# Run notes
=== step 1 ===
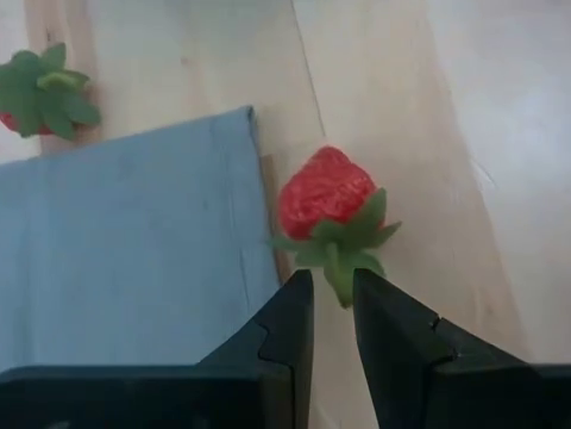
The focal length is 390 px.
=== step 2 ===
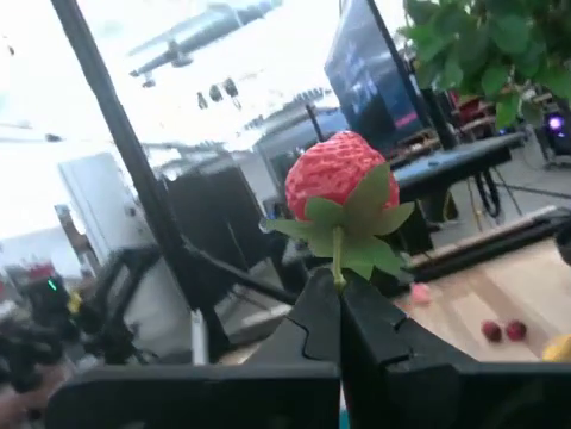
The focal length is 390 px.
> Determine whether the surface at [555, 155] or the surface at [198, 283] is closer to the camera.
the surface at [198, 283]
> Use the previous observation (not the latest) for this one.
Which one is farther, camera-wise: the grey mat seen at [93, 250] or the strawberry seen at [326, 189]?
the grey mat
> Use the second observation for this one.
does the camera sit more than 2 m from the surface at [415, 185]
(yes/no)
no
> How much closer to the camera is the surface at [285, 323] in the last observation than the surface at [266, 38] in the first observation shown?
0.080 m
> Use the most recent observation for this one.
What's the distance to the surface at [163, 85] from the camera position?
4.158 m
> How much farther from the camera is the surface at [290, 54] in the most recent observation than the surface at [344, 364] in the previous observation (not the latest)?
4.077 m
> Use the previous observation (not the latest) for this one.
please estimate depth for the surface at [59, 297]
0.171 m
